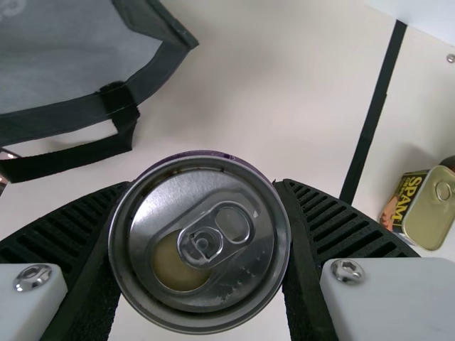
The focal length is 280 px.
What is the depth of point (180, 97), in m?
0.353
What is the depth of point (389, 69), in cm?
39.5
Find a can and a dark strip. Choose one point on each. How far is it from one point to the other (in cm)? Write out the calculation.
Can: at (200, 231), depth ~ 8.2 cm
Dark strip: at (354, 173), depth ~ 37.1 cm
Gap in the image plane ~ 17.7 cm
Depth gap = 37.1 - 8.2 = 28.9 cm
Total distance = sqrt(gap in the image plane**2 + depth gap**2) = sqrt(17.7**2 + 28.9**2) = 33.9 cm
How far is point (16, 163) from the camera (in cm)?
27.6
